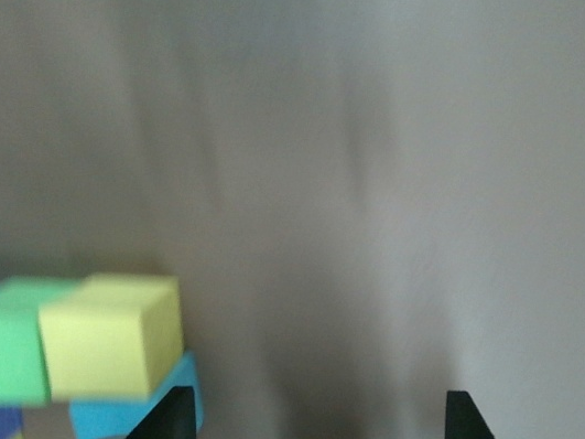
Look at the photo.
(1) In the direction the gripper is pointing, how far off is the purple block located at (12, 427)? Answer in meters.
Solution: 0.164 m
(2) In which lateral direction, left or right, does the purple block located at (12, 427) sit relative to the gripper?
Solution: left
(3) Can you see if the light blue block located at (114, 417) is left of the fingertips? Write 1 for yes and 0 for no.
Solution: 1
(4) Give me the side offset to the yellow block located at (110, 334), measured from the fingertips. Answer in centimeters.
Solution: 13.6 cm to the left
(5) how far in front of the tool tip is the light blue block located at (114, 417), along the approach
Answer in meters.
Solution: 0.108 m
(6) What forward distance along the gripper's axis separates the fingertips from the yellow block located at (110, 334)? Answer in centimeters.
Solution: 9.7 cm
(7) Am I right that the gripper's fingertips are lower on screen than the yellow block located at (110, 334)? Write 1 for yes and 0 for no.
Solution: 1
